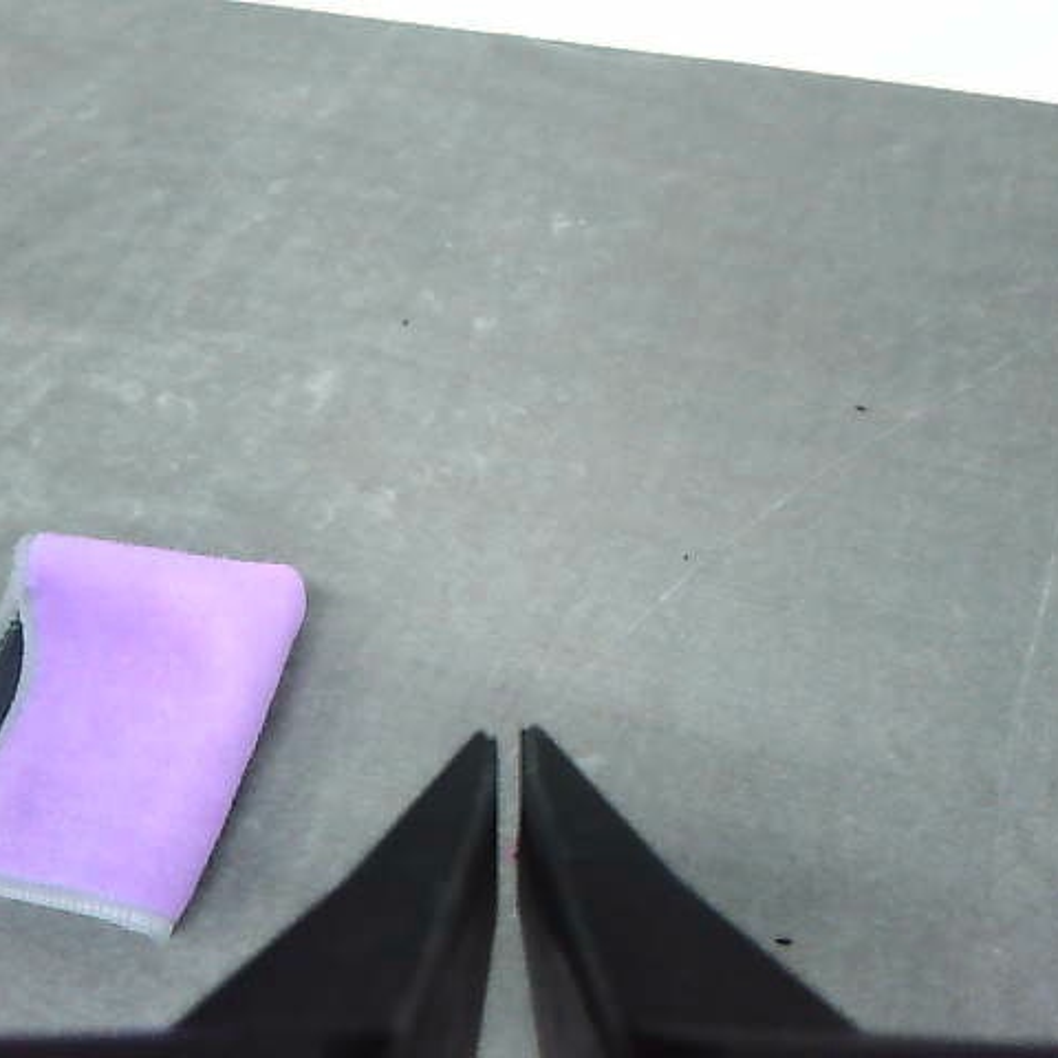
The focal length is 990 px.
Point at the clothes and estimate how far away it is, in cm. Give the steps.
Pixel: (122, 730)
Endpoints: (2, 895), (141, 548)
Apparent size = √((141 - 2)² + (895 - 548)²) = 374 px
Real size ≈ 12.4 cm
Depth = focal length · real size / apparent size = 990 · 12.4 / 374 = 32.8 cm
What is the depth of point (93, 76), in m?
0.653
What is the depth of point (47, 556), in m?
0.373
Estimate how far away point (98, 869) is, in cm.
32.9
